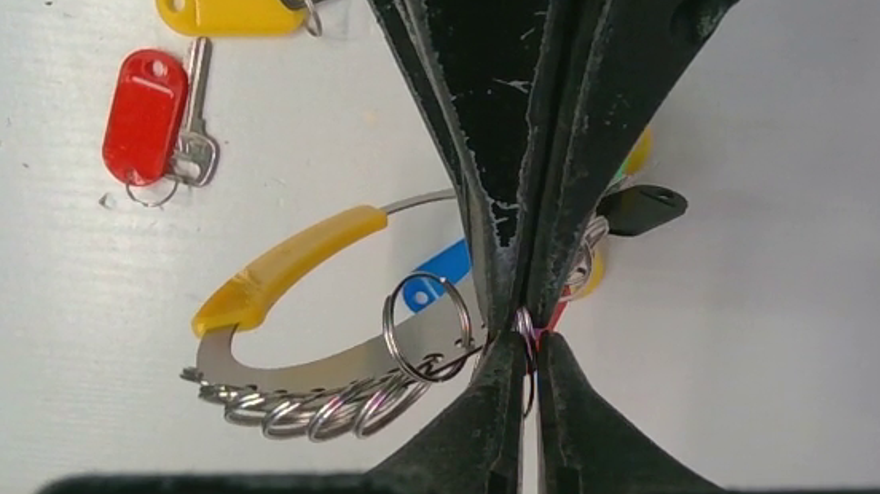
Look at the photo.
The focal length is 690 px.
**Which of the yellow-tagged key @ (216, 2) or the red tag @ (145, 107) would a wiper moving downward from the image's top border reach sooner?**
The yellow-tagged key

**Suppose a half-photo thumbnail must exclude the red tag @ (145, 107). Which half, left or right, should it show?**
Right

